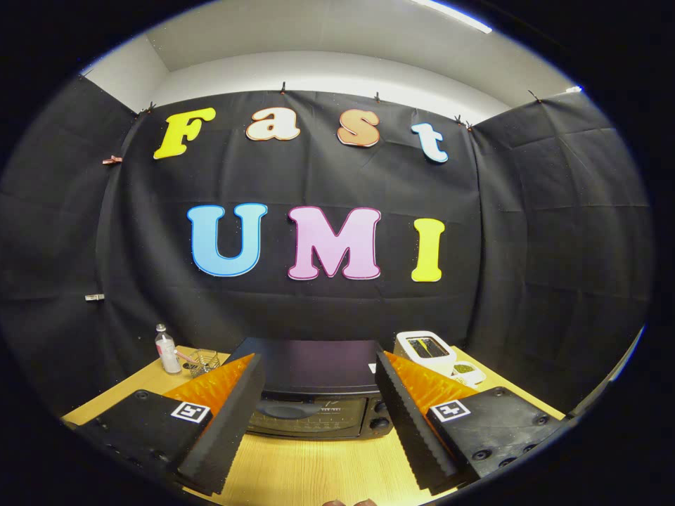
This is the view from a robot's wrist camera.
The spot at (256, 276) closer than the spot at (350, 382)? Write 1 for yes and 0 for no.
0
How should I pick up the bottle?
Grip it gently around the middle of its body and keep it upright as you lift.
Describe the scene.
A two-jawed gripper with orange and black fingers reaches over a light wooden table. A dark appliance sits in the middle, with a bottle on one side and a white device on the other. Behind them, a black cloth backdrop displays colourful letters spelling "Fast UMI".
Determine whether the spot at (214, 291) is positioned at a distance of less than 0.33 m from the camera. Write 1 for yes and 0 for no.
0
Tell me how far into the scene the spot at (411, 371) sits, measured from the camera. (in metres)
The depth at the spot at (411, 371) is 0.107 m.
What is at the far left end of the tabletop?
A clear bottle with a pinkish top
